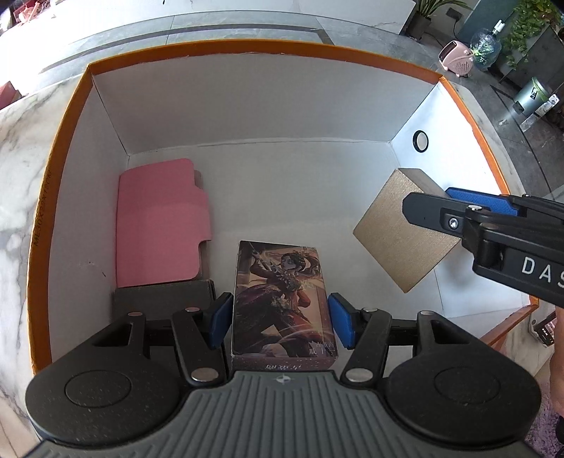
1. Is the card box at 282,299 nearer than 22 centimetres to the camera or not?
yes
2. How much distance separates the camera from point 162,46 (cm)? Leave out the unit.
11.8
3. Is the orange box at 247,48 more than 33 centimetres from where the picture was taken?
no
